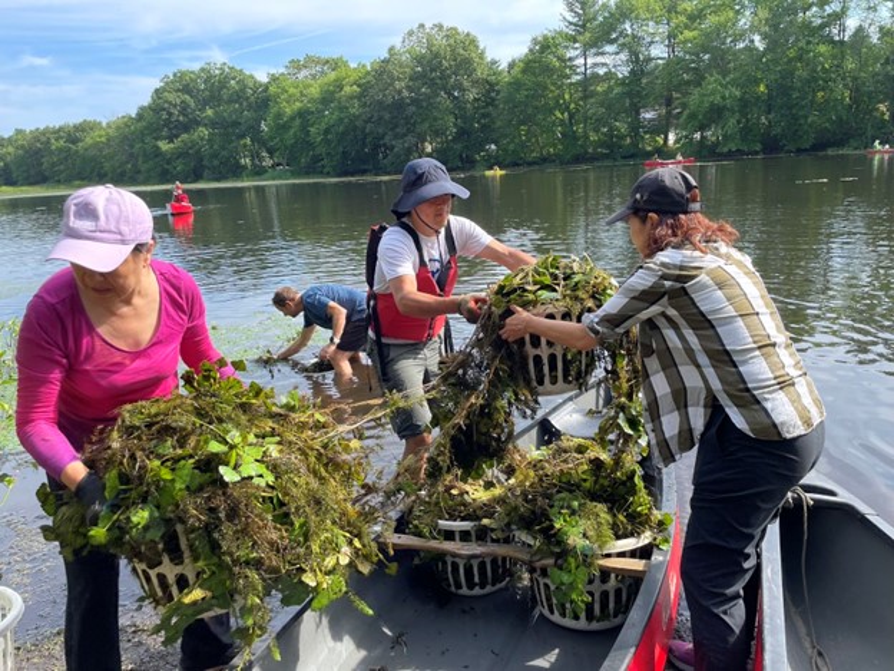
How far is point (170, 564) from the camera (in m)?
2.713
